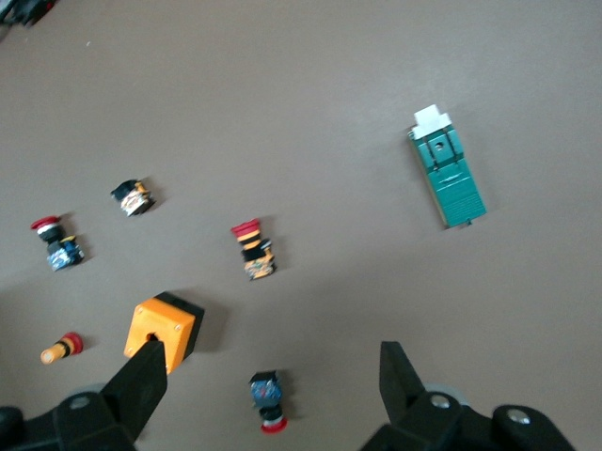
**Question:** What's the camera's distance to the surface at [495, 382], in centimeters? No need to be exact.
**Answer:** 46 centimeters

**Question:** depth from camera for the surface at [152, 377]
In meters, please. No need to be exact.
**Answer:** 0.14 meters

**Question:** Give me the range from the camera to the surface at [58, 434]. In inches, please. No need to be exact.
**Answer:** 4 inches

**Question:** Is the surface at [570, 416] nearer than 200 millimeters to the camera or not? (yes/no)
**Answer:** no

